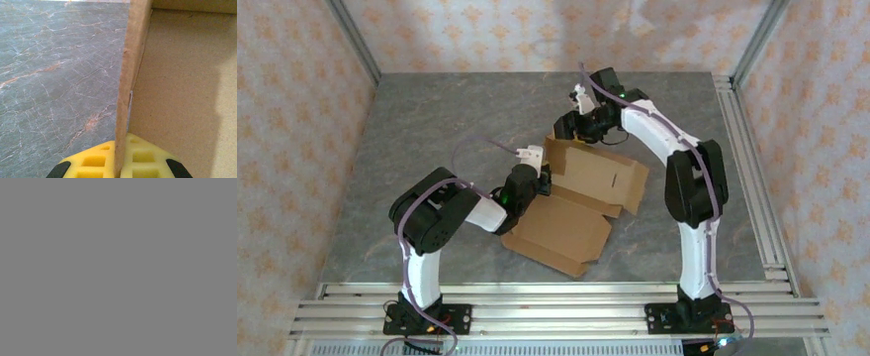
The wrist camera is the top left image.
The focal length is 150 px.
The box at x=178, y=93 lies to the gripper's right.
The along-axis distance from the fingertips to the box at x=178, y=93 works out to 34mm.
